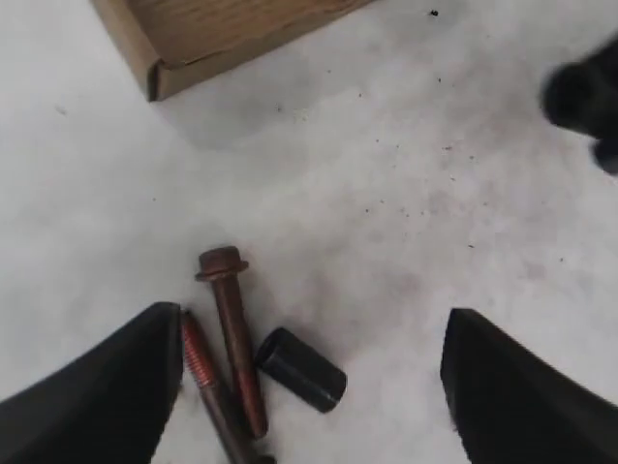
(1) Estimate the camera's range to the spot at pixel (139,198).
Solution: 186mm
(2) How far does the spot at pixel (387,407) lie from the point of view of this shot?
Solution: 214mm
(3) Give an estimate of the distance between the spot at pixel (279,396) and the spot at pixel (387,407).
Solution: 50mm
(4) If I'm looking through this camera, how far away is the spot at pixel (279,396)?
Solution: 199mm
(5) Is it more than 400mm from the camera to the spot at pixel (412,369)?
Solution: no
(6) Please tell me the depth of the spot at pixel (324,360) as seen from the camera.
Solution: 192mm
